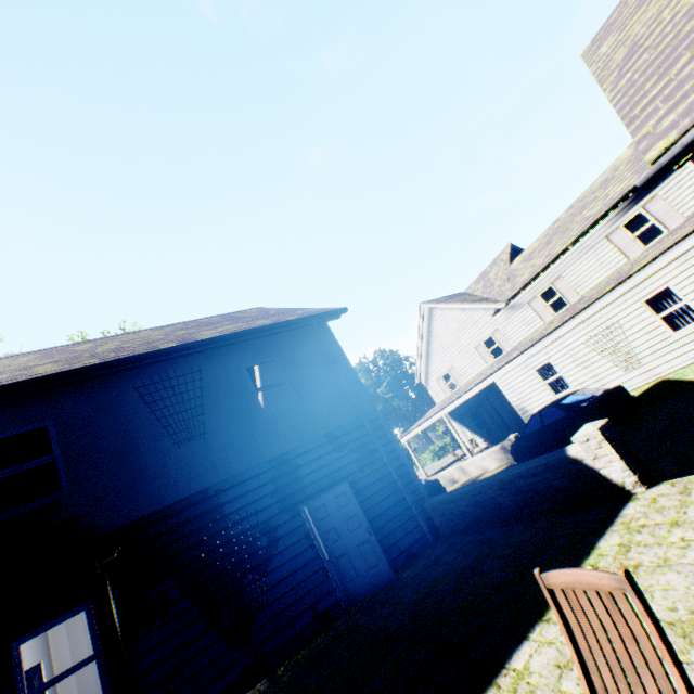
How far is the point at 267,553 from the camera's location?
7.19 metres

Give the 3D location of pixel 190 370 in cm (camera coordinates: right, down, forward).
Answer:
(-393, 59, 871)

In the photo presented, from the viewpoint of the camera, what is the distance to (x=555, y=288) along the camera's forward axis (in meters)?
19.2

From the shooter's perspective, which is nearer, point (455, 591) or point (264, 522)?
point (455, 591)

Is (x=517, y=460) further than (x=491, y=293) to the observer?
No

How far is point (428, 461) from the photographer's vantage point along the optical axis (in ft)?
244

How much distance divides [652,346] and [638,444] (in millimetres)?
5838

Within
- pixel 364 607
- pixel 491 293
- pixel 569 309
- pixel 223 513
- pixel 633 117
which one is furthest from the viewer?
pixel 491 293

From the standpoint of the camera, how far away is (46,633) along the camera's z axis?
471 inches

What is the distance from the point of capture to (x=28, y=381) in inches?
274

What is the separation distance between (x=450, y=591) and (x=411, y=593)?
110cm

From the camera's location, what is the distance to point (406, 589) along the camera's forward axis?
6.43 m

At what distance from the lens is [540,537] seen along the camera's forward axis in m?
5.30

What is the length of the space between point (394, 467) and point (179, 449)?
5228mm

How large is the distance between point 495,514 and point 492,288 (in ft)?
66.1

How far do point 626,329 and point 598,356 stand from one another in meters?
1.47

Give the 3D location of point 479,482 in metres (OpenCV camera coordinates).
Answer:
(2.81, 2.86, 7.35)

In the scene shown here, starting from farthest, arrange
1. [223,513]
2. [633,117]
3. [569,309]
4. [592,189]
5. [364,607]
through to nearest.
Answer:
[592,189] → [569,309] → [223,513] → [364,607] → [633,117]

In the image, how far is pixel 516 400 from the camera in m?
17.3

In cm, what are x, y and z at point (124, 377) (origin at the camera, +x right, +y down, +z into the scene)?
(-517, 72, 805)

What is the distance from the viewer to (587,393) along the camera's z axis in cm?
1144

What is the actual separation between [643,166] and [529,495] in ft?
56.1

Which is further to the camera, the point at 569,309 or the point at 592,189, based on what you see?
the point at 592,189
